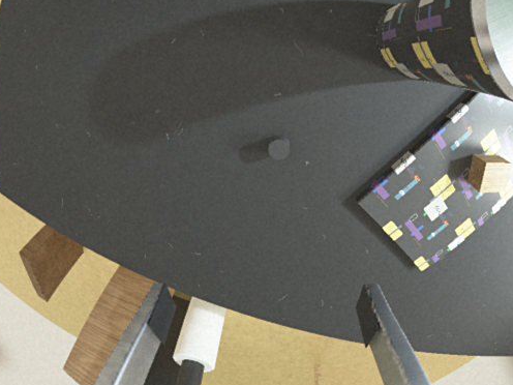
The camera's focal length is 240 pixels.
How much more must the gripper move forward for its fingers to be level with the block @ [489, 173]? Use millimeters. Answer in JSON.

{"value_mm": 81}

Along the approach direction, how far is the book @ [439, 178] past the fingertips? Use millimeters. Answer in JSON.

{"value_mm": 105}

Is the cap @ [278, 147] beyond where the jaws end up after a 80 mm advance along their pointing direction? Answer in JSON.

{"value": true}

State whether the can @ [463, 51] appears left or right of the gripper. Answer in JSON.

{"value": "right"}

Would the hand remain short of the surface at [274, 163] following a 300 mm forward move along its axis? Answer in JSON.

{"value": false}

